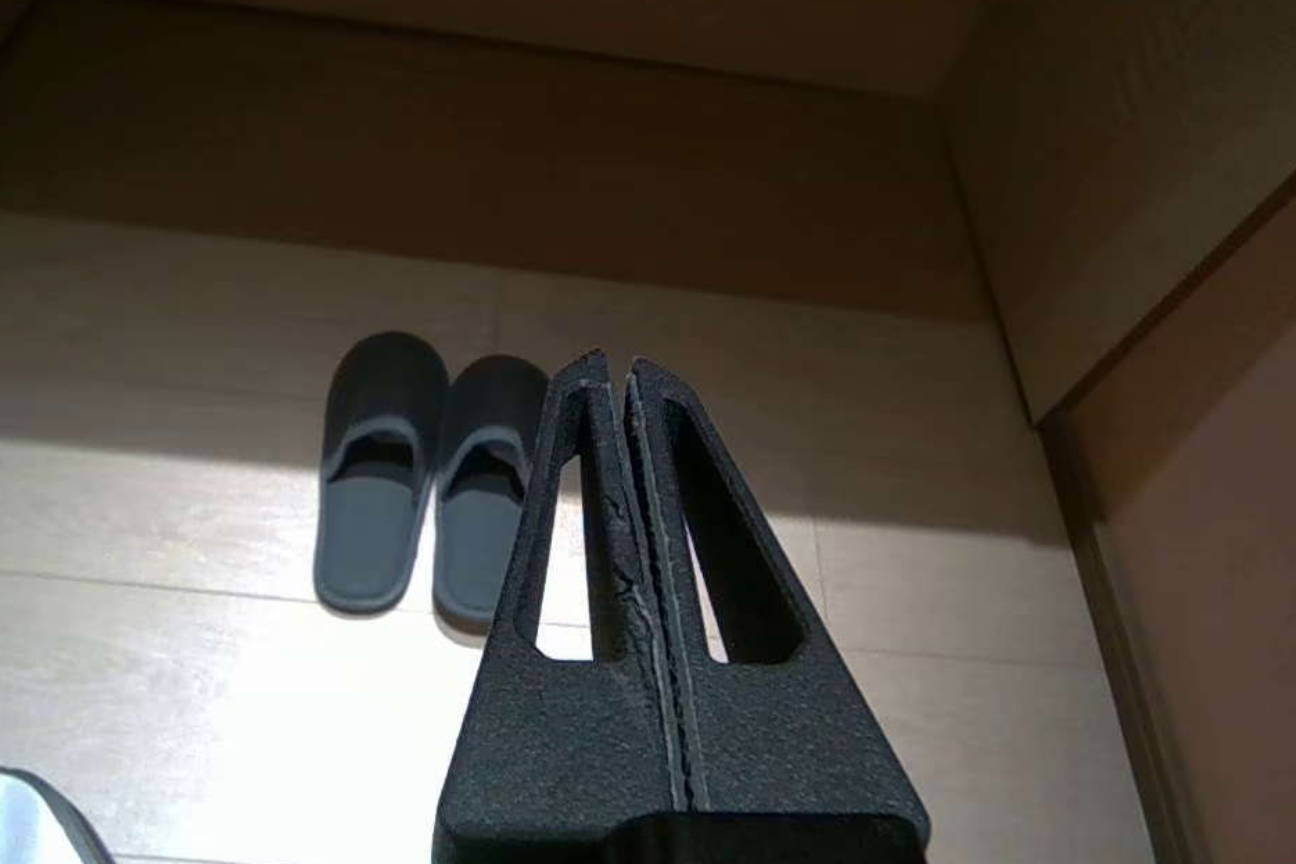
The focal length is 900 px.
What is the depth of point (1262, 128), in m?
0.660
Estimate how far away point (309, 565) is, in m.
0.743
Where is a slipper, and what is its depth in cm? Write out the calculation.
Pixel: (388, 384)
Endpoints: (322, 463), (429, 482)
Apparent size = √((429 − 322)² + (482 − 463)²) = 109 px
Physical size ≈ 9.3 cm
Distance = focal length × physical size / apparent size = 900 × 9.3 / 109 = 76.8 cm
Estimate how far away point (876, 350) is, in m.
0.941
